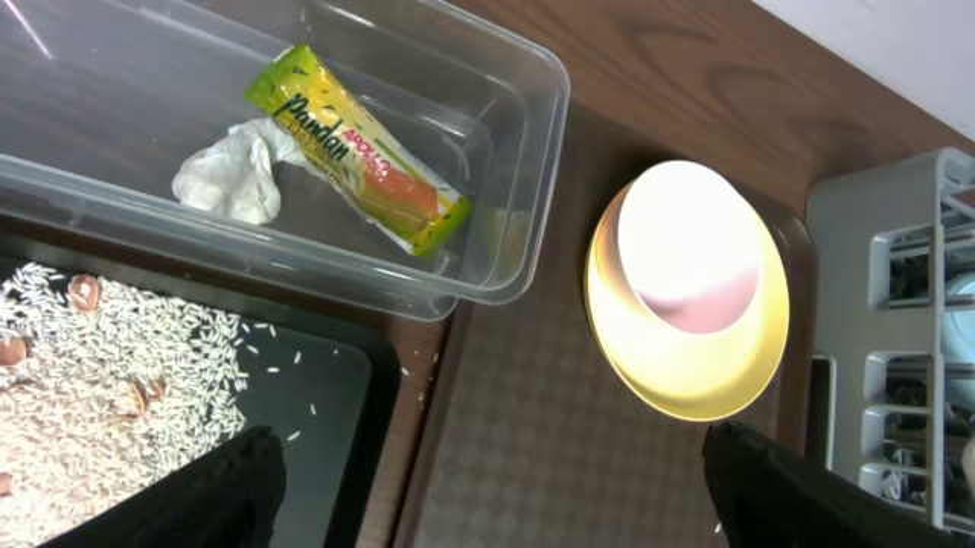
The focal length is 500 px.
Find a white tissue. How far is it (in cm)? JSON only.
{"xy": [224, 180], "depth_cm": 24.6}
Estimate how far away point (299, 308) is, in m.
0.282
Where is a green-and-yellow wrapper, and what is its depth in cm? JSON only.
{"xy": [390, 187], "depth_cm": 29.7}
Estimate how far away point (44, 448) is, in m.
0.233
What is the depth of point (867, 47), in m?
0.495
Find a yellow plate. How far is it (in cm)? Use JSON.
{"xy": [695, 373], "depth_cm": 37.2}
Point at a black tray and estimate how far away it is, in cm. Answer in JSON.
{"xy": [343, 379], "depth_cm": 28.7}
